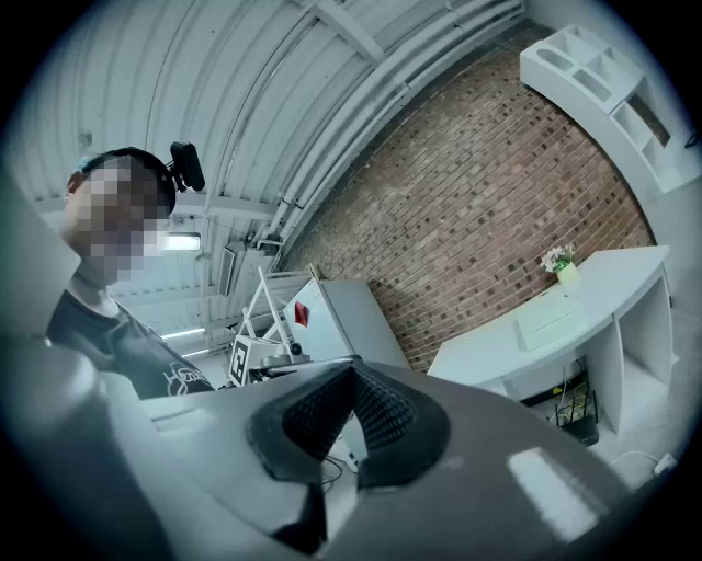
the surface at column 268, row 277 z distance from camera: 149.1 centimeters.
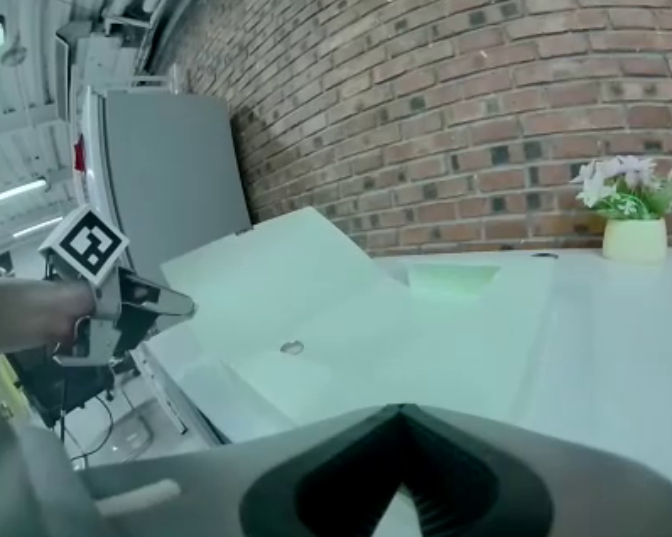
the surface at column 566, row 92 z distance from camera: 34.4 centimeters.
